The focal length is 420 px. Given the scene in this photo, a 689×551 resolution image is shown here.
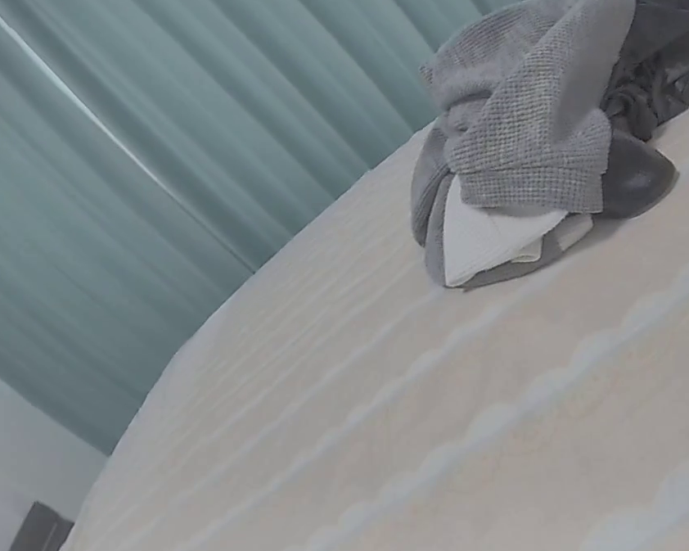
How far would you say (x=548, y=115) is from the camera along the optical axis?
202mm

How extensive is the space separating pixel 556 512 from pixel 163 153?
171.3 centimetres

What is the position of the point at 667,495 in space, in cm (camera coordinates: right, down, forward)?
(9.5, 6.3, 9.1)

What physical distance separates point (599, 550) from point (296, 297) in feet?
1.955

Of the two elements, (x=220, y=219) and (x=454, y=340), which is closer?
(x=454, y=340)

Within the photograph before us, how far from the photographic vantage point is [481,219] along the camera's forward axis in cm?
25.2

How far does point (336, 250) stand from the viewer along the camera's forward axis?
0.703 meters

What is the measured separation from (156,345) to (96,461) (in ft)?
3.283

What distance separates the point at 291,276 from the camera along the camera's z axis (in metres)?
0.843

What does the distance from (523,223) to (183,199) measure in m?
1.593

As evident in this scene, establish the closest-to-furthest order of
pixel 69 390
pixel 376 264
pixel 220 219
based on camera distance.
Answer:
1. pixel 376 264
2. pixel 220 219
3. pixel 69 390

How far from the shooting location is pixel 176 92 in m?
1.471

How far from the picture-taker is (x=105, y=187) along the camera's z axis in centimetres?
163.7

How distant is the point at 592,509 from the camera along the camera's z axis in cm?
10.7

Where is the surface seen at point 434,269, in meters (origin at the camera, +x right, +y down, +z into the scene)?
(0.066, -0.005, 0.312)

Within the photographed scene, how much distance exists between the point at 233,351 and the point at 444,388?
58.0 cm

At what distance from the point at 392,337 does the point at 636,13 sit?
0.292 m

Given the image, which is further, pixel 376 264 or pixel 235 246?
pixel 235 246

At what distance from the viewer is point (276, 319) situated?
0.650 metres

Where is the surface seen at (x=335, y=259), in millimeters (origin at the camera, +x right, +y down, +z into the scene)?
(-14, -23, 656)

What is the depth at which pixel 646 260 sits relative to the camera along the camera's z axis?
0.173 m

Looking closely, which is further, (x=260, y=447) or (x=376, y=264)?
(x=376, y=264)

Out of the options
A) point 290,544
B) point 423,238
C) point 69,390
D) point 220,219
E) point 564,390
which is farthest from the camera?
point 69,390
